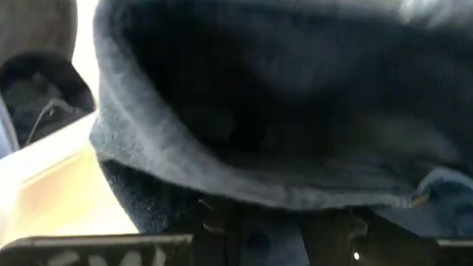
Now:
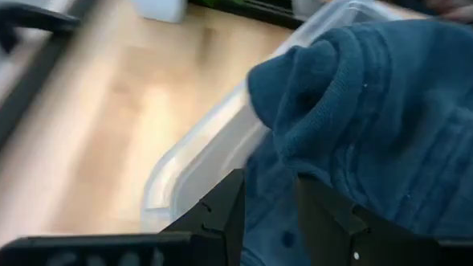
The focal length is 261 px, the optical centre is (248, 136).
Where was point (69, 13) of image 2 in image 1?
out of view
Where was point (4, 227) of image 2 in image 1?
out of view
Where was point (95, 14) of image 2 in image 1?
out of view
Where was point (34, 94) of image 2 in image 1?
out of view
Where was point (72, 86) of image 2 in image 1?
out of view
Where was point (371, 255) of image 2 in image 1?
on the gripper
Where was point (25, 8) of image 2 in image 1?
out of view
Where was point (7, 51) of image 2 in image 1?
out of view
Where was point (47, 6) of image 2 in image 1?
out of view
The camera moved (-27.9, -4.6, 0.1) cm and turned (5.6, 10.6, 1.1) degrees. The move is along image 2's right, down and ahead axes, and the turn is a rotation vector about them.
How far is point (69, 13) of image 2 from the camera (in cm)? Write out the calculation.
In image 1: out of view, so can't triangulate
Depth ≈ 29.2 cm
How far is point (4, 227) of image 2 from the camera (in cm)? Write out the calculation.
In image 1: out of view, so can't triangulate
Depth ≈ 19.4 cm
